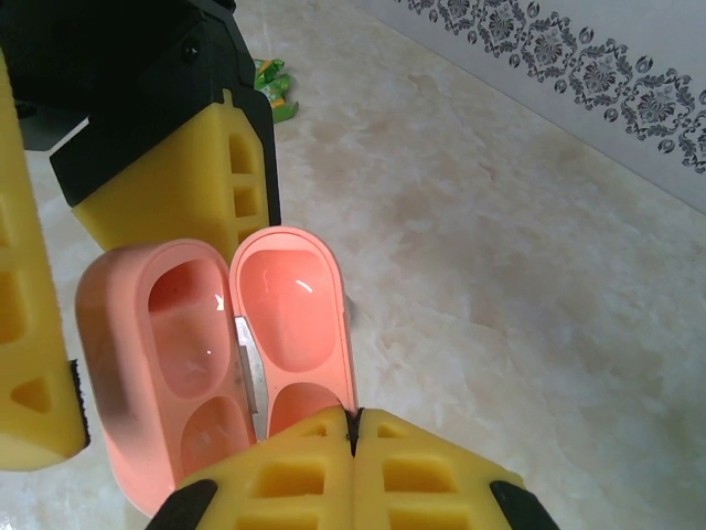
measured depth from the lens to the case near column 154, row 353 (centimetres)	7.2
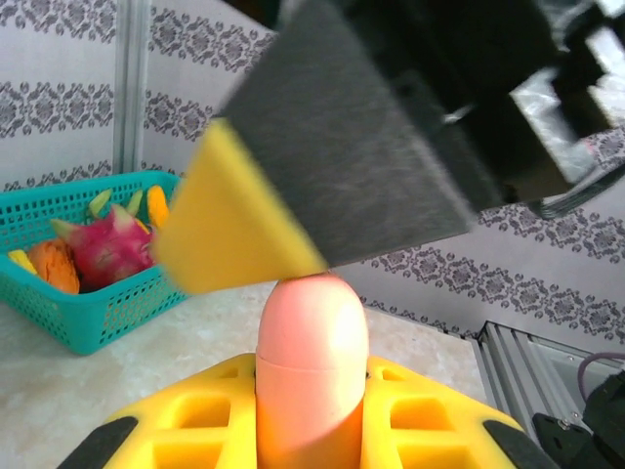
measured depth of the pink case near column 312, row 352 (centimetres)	6.6
